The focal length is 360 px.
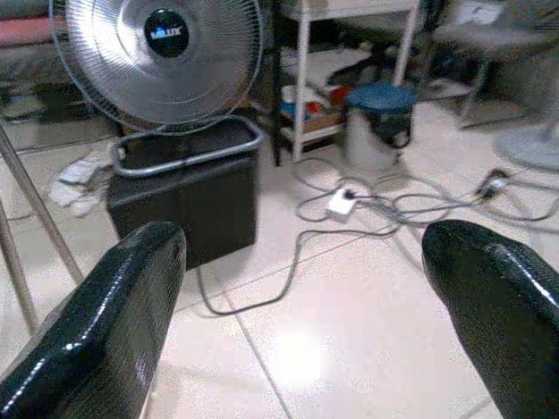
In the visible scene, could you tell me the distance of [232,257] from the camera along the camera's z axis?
1.160m

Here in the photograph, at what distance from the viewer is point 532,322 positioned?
0.211 feet

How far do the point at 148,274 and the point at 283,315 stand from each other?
96.9 centimetres

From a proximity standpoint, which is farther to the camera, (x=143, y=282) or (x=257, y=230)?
(x=257, y=230)

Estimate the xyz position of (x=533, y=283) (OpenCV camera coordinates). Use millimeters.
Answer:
(47, 14, 67)

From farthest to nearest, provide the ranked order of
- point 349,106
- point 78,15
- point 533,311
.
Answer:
point 349,106 → point 78,15 → point 533,311

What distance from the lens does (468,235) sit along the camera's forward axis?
0.086 meters

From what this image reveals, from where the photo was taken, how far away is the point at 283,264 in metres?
1.140

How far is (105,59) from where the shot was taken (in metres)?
0.820

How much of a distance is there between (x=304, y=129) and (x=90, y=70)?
918mm

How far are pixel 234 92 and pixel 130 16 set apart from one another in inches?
11.53

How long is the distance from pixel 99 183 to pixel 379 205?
41.93 inches

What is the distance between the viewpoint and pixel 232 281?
42.74 inches

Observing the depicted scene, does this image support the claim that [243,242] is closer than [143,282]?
No

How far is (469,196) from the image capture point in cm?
142.3

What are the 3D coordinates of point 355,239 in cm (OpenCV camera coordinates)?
(25.6, 10.2, 122.6)

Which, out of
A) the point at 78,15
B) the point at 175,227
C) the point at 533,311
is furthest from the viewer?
the point at 78,15

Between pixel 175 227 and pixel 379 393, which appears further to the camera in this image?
pixel 379 393

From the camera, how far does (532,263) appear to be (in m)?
0.072

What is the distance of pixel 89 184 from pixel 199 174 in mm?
640

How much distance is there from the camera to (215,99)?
0.938m

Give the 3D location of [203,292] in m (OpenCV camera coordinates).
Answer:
(-0.220, 0.241, 1.053)

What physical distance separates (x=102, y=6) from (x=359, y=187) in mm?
1032
